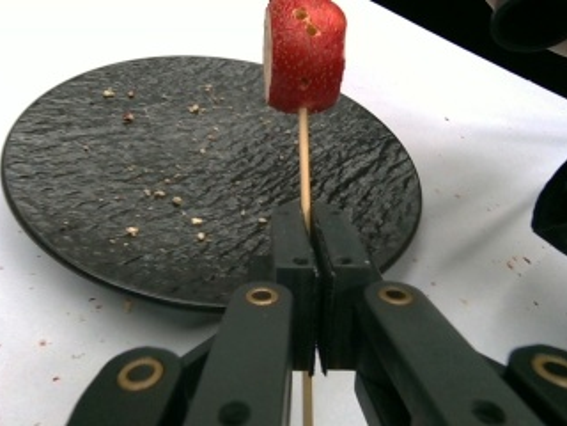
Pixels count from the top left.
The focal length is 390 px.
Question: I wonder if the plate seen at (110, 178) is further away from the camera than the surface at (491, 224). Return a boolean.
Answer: False

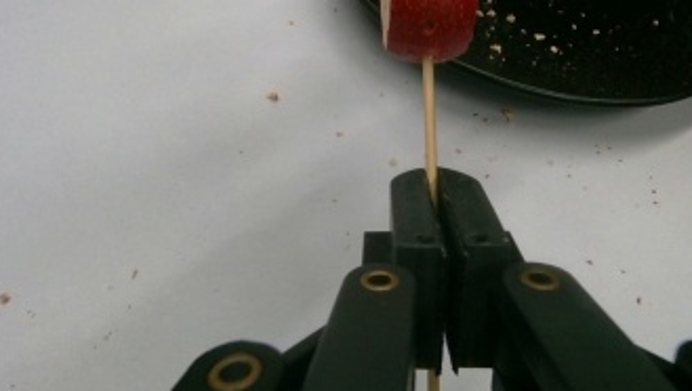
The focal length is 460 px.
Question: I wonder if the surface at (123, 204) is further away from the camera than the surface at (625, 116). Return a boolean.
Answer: False

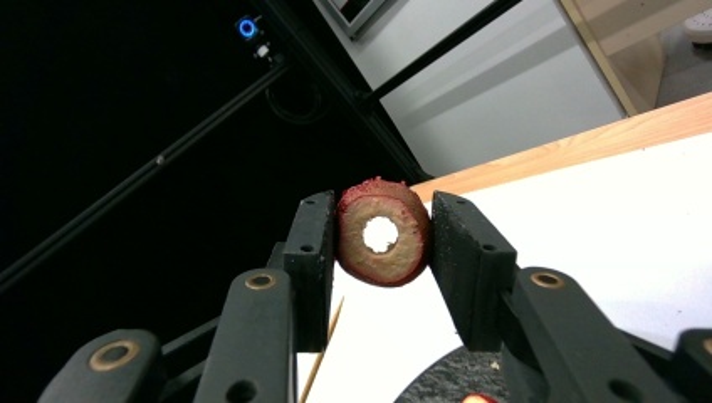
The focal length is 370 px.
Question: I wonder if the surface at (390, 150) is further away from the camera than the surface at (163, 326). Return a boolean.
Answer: True

